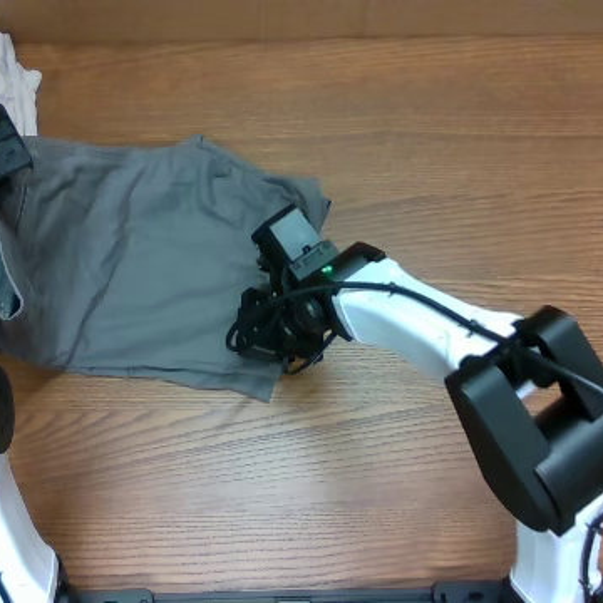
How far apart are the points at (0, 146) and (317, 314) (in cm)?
31.3
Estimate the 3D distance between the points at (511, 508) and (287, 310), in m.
0.326
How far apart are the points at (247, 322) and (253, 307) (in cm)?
2.1
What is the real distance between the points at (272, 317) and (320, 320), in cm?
13.4
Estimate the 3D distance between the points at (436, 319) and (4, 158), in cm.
39.0
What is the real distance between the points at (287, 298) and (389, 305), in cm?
20.2
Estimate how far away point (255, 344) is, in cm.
80.8
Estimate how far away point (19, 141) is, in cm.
66.9
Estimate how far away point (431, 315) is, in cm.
56.4
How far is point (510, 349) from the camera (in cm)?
50.7
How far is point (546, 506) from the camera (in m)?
0.479
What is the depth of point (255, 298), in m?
0.830
